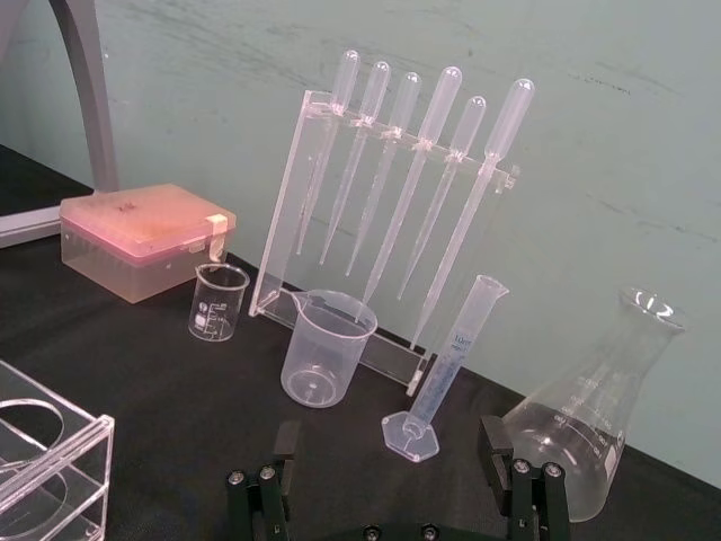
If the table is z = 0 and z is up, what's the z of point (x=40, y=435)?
0.0 cm
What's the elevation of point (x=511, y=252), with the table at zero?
5.1 cm
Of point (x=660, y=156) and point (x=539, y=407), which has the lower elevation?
point (x=539, y=407)
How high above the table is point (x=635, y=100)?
28.0 cm
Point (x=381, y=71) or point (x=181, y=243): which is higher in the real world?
point (x=381, y=71)
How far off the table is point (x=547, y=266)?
5.3 cm
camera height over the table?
22.5 cm
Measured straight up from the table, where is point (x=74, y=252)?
1.7 cm
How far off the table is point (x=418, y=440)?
0.0 cm
